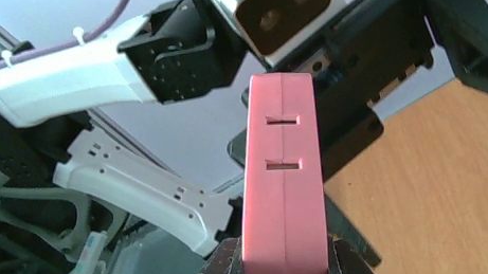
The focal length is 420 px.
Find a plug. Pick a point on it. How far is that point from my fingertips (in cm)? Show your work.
Where the fingertips would meet: pixel (286, 259), depth ≈ 9.5 cm
Plug: pixel (285, 211), depth ≈ 8.2 cm
Forward = object depth − fingertip depth = 8.2 − 9.5 = -1.3 cm
Right of the fingertips ≈ 0.0 cm
Down from the fingertips ≈ -1.4 cm
Straight-line distance = √(forward² + right² + down²) = √((-1.3)² + 0.0² + (-1.4)²) = 1.9 cm
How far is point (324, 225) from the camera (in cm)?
8.0
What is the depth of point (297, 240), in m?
0.079
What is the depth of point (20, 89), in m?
0.368
